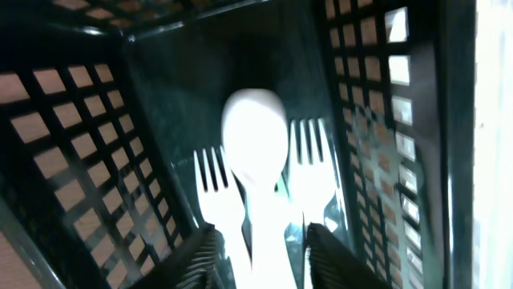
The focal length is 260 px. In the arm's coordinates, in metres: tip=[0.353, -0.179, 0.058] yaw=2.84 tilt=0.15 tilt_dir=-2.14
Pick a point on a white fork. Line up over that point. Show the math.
White fork: pixel (313, 181)
Going straight down, the gripper lands at: (253, 185)
Error right in the picture: about 0.035 m
Error up in the picture: about -0.006 m
Picture right, in the arm's axes = (cos(yaw), sin(yaw)) = (cos(2.84), sin(2.84)) = (-0.955, 0.297)
Picture up, in the arm's axes = (-sin(yaw), cos(yaw)) = (-0.297, -0.955)
Move = error right * picture right + error up * picture up = 0.035 * (-0.955, 0.297) + (-0.006) * (-0.297, -0.955) = (-0.032, 0.016) m
New position = tip + move = (0.353, -0.179) + (-0.032, 0.016) = (0.321, -0.163) m
Distance to move = sqrt((-0.032)^2 + 0.016^2) = 0.036 m
Already lined up (within 0.02 m)? 0.036 >= 0.02, so no
